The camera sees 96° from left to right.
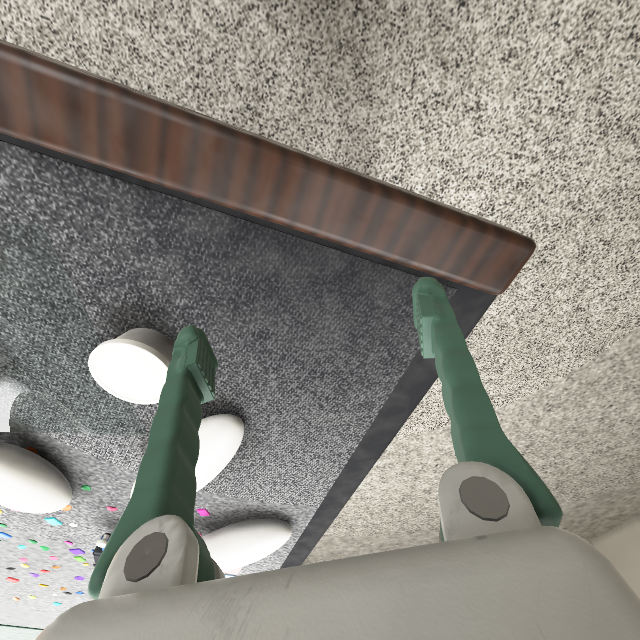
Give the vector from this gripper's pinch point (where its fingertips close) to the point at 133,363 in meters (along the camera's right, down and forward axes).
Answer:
(-0.226, 0.051, 0.177)

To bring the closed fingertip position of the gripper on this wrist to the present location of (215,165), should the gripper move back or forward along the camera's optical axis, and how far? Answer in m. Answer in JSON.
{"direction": "forward", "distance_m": 0.050}

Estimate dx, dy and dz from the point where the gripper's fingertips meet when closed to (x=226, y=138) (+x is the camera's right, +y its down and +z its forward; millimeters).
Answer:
(-66, -141, 41)

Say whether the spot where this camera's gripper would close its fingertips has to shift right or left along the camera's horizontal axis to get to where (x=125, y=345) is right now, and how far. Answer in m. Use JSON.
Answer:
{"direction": "left", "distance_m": 0.224}

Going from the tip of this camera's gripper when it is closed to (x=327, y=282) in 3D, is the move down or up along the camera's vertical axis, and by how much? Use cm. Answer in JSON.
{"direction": "up", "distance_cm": 4.7}

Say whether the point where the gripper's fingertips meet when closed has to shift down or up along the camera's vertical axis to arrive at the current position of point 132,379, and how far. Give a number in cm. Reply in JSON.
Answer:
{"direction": "down", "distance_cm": 7.4}

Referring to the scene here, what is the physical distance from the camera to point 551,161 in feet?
3.035

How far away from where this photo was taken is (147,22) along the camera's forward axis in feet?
2.552

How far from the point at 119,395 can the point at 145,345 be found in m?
0.099

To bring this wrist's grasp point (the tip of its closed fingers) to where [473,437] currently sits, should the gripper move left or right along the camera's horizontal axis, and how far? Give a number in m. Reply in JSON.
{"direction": "right", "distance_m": 0.047}

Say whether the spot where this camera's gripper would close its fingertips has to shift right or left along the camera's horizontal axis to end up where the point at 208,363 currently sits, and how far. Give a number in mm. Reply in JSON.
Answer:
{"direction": "left", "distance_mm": 57}

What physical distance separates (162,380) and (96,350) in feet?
0.267

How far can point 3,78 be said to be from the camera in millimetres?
202

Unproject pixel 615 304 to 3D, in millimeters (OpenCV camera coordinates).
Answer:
(1232, -65, 1187)

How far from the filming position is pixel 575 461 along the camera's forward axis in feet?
5.735

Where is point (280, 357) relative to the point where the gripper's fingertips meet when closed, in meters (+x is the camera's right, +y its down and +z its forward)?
(-0.050, 0.050, 0.225)

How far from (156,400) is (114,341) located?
98mm

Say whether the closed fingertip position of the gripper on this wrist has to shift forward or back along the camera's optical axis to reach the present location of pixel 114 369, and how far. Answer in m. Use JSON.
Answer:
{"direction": "forward", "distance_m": 0.183}

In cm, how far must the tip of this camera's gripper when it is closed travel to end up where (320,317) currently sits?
18.9

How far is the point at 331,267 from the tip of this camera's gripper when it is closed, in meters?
0.167
